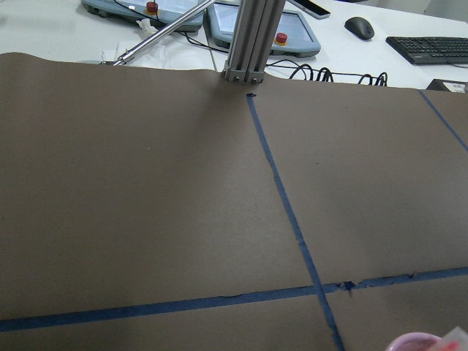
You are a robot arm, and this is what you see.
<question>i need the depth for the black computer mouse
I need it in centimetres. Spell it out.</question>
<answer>One hundred seven centimetres</answer>
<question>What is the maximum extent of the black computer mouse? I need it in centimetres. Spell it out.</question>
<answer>Nine centimetres</answer>
